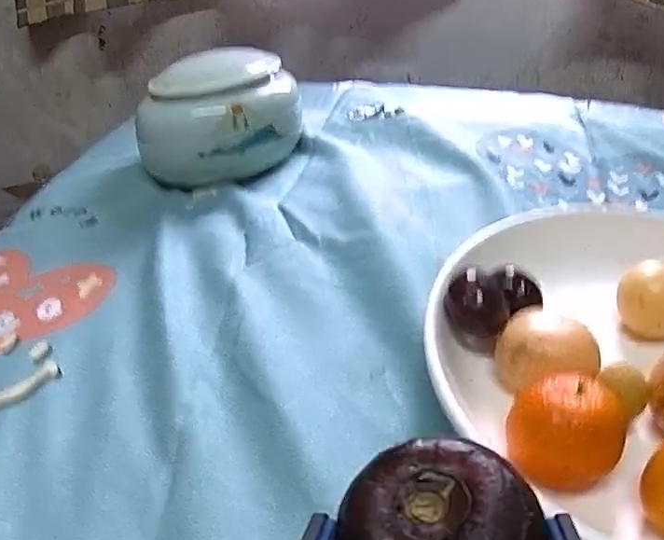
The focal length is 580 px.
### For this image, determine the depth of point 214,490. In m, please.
It's about 0.211 m away.

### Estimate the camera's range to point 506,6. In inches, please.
It's roughly 36.7 in from the lens.

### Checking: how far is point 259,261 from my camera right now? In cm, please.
About 33.8 cm.

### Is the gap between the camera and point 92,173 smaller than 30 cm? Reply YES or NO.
NO.

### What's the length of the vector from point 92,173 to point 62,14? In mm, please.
Just about 770 mm.

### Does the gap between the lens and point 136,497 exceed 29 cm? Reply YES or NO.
NO.

